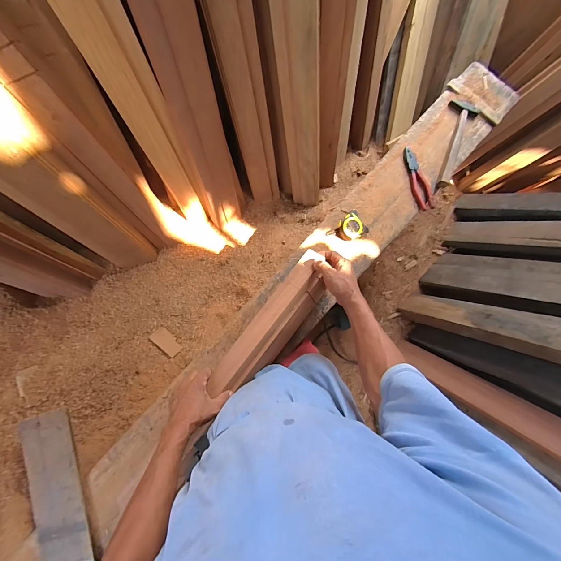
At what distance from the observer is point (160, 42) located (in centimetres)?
51.7

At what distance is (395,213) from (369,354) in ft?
1.580

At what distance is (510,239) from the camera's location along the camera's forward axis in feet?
3.566

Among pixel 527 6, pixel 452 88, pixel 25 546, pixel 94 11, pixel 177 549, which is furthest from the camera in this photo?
pixel 527 6

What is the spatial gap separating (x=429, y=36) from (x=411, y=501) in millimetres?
1413

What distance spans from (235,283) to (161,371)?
35.9 centimetres

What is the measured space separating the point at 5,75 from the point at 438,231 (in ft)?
5.056

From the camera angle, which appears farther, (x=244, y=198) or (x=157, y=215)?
(x=244, y=198)

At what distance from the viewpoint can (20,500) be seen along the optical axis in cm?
67.1

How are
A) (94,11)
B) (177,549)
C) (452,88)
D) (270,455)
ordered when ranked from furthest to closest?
(452,88)
(94,11)
(270,455)
(177,549)

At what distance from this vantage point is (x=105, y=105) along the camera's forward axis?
62.5 cm

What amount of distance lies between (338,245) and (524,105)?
3.183ft

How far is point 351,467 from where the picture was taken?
0.838 feet

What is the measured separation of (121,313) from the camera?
88.7 cm

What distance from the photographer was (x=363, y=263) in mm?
768

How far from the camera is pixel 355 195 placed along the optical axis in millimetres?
787

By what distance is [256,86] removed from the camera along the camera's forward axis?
70.3cm

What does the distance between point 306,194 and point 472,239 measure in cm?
78.7

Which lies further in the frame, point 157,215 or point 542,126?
point 542,126

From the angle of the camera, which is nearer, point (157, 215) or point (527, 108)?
point (157, 215)

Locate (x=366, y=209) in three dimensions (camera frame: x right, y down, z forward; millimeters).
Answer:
(241, -200, 781)

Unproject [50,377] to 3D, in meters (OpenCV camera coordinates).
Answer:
(-0.643, 0.272, 0.778)

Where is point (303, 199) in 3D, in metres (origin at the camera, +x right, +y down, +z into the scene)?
(0.089, -0.320, 1.101)
